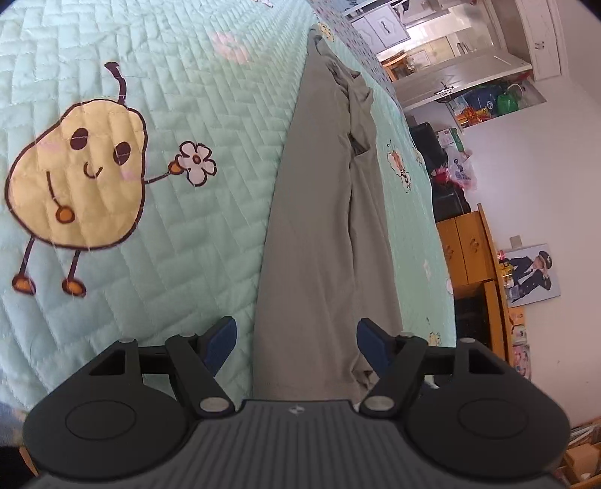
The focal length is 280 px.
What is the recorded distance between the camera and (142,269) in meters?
0.116

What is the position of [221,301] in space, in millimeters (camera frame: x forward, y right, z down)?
(150, -41, 25)

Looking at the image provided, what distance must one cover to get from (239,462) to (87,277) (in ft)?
0.314

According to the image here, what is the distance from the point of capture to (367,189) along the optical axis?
35.1cm

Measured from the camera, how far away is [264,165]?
214 millimetres

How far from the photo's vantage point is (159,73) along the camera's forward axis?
145mm

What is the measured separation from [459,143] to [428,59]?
2.244 metres

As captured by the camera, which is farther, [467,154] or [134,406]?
[467,154]

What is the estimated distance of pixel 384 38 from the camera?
5.737ft

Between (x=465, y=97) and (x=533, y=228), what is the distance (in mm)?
1555

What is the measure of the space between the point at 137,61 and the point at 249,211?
5.36 inches

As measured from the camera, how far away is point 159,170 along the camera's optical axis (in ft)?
0.448

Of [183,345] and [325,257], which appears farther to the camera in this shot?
[325,257]

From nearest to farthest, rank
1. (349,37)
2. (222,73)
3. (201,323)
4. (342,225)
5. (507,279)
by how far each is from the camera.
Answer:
(201,323) < (222,73) < (342,225) < (349,37) < (507,279)

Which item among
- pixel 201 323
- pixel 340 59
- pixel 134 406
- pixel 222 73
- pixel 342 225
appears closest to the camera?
pixel 134 406

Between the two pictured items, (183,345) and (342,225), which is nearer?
(183,345)

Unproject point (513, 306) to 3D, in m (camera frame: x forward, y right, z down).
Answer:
(1.393, 1.414, 0.325)

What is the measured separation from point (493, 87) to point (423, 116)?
0.869 metres

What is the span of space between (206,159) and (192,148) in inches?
0.46

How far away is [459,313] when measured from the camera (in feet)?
4.460

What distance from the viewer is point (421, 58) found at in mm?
3076

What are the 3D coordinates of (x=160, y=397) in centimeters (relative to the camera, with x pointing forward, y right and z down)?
(6.0, -3.5, 3.7)

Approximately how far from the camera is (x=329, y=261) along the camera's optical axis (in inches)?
9.25
